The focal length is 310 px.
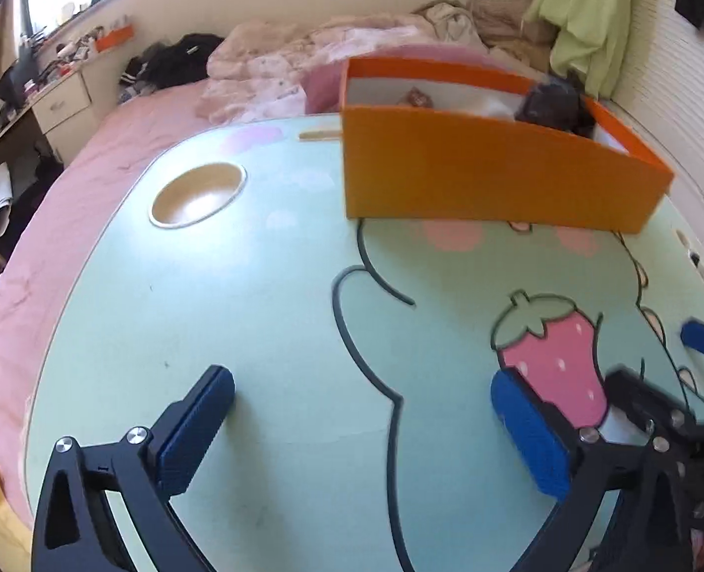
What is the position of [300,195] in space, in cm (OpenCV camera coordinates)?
(-3.3, -5.8, 18.7)

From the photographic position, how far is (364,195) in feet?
0.520

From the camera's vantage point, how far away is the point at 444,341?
0.125 meters

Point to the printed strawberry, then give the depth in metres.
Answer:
(557, 353), 0.116 metres

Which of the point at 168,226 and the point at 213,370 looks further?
the point at 168,226

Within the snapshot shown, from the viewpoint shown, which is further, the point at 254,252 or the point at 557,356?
the point at 254,252

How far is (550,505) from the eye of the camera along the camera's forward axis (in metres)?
0.077

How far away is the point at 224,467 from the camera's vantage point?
0.098 m

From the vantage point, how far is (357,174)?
148 mm

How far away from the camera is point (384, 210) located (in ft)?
0.543

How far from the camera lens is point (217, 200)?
19.3 cm

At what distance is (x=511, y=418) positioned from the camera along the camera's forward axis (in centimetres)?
8.9

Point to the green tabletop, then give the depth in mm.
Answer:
(264,323), 136 mm

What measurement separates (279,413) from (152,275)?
118 mm

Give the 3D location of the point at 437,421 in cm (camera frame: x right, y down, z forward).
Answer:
(3.3, 5.2, 10.6)

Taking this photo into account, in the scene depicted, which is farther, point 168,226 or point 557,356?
point 168,226

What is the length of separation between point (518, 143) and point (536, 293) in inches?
3.07

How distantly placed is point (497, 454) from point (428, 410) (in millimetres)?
34

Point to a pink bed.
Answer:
(66, 199)

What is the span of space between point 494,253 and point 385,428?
0.107 m
